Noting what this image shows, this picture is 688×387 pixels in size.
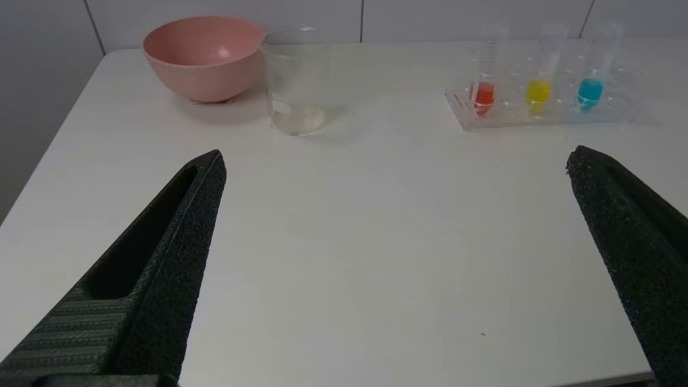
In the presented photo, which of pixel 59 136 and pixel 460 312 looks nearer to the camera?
pixel 460 312

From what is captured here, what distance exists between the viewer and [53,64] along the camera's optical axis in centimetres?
69.6

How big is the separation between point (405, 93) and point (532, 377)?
37.8cm

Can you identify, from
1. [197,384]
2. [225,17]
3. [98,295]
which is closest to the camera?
[98,295]

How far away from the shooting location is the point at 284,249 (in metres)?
0.397

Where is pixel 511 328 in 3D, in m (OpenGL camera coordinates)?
(0.133, -0.107, -0.344)

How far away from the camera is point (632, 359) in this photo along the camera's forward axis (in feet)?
1.063

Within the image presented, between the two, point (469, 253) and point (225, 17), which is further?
point (225, 17)

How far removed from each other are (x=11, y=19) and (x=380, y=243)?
2.083 ft

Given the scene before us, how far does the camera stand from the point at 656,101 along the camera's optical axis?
0.574 metres

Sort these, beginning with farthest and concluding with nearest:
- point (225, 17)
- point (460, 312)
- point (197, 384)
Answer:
point (225, 17) → point (460, 312) → point (197, 384)

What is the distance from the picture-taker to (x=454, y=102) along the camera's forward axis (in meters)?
0.557

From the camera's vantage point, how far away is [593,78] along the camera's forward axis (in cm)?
56.4

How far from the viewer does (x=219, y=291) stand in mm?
368

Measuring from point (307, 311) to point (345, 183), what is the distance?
15.0cm

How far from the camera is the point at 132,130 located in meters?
0.509

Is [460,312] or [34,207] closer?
[460,312]

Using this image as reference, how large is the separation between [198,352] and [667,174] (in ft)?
1.684

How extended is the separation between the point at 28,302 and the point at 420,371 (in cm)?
31.2

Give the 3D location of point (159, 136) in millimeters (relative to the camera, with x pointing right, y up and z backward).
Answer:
(-209, 65, -502)

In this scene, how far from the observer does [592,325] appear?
1.133 feet

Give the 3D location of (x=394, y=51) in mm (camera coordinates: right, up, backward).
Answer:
(77, 215, -650)

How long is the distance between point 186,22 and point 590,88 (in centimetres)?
53.8
